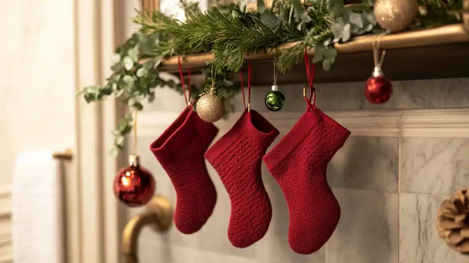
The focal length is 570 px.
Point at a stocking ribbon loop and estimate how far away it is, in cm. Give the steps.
Location: (310, 82)
Edge pixels: (307, 46), (311, 108)
Size in pixels = sqrt((311 - 307)**2 + (108 - 46)**2) = 62 px
Real size ~ 8.8 cm
Depth = focal length * real size / size in pixels = 570 * 8.8 / 62 = 80.9 cm
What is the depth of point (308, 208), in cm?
82.3
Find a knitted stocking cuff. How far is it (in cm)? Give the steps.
Location: (304, 130)
Edge pixels: (262, 158), (338, 123)
Size in pixels = sqrt((338 - 262)**2 + (158 - 123)**2) = 84 px
Real size ~ 11.9 cm
Depth = focal length * real size / size in pixels = 570 * 11.9 / 84 = 80.8 cm
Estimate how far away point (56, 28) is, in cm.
127.3
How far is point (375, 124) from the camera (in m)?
0.93
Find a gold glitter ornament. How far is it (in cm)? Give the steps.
Location: (210, 107)
Edge pixels: (201, 96), (218, 119)
Size in pixels = sqrt((218 - 201)**2 + (119 - 96)**2) = 29 px
Real size ~ 4.3 cm
Depth = focal length * real size / size in pixels = 570 * 4.3 / 29 = 84.5 cm
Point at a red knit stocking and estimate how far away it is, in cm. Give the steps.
Location: (308, 177)
Edge pixels: (307, 253), (311, 85)
Size in pixels = sqrt((311 - 307)**2 + (253 - 85)**2) = 168 px
Real size ~ 24.1 cm
Depth = focal length * real size / size in pixels = 570 * 24.1 / 168 = 81.8 cm
